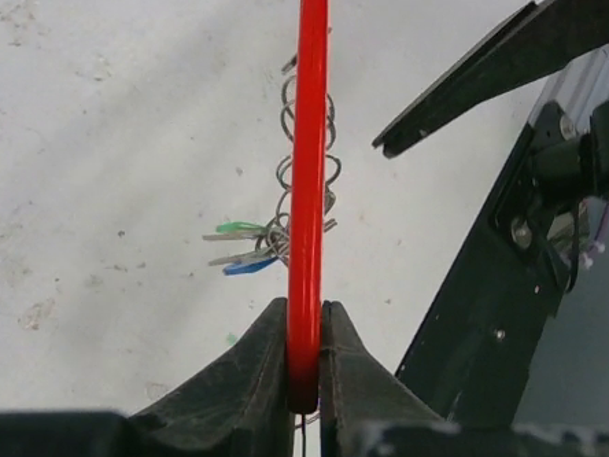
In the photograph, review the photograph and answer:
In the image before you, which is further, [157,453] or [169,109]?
[169,109]

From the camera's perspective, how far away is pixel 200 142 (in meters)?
0.402

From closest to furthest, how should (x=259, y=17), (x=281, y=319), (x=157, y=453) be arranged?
(x=157, y=453) → (x=281, y=319) → (x=259, y=17)

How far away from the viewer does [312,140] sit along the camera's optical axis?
111 mm

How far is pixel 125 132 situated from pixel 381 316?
23.1 cm

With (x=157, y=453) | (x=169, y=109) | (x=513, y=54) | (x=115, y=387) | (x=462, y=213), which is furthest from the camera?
(x=462, y=213)

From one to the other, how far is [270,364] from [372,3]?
0.483 metres

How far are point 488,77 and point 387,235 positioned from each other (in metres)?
0.320

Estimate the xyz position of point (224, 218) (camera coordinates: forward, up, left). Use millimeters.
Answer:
(401, 6, 53)

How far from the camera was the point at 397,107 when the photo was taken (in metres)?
0.515

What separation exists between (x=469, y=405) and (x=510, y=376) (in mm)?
61

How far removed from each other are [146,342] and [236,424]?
299 mm

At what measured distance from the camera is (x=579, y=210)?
636 mm

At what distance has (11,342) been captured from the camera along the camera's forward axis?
0.317 metres

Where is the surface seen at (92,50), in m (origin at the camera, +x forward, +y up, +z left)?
(0.373, 0.110, 0.130)

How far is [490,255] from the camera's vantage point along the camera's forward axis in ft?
1.784

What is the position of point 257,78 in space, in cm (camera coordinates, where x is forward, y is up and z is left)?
(43.8, 10.9, 3.4)

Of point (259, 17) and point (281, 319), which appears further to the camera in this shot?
point (259, 17)

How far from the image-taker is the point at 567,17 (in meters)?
0.151

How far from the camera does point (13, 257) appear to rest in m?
0.325

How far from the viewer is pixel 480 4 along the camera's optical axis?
2.018 feet

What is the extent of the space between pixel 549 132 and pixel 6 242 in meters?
0.537
